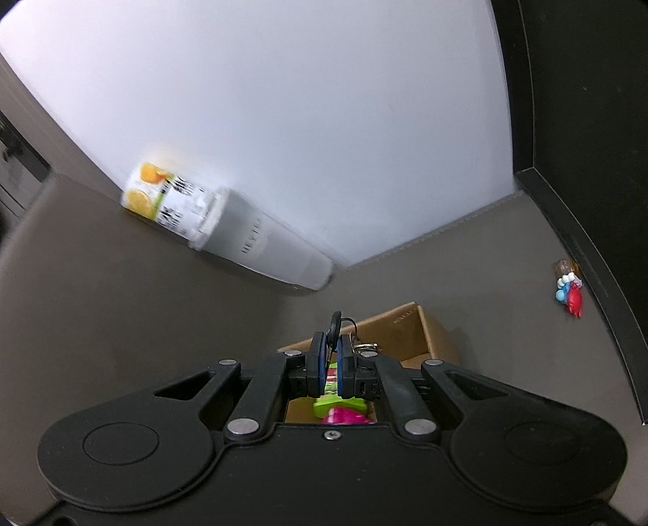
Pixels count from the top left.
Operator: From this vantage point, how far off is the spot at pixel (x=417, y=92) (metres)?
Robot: 0.266 metres
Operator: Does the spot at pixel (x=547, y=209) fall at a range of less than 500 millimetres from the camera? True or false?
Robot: true
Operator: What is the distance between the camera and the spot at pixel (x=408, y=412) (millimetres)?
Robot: 62 millimetres
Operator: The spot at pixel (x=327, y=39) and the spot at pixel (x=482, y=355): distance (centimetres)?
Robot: 34.6 centimetres
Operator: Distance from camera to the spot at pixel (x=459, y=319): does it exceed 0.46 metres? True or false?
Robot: false
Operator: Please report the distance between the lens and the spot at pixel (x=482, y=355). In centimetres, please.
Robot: 26.6 centimetres
